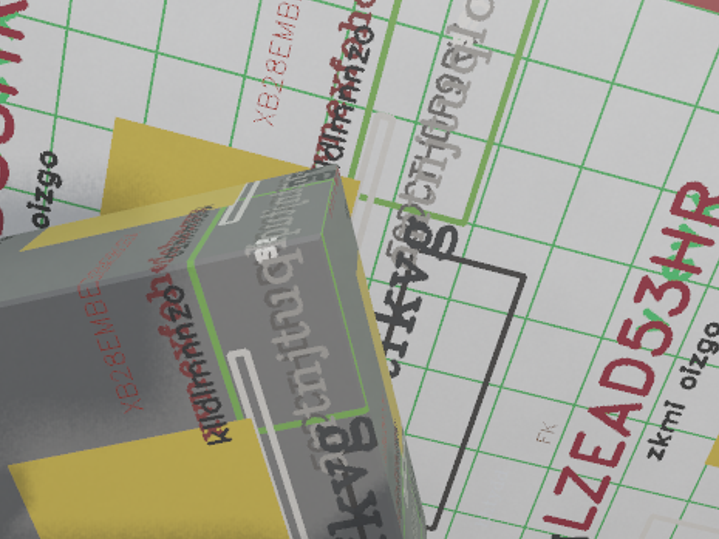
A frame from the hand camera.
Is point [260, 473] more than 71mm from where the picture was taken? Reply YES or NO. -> YES.
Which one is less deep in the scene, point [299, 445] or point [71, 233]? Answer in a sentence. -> That's point [299, 445].
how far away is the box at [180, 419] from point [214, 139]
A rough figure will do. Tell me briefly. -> Approximately 64mm.
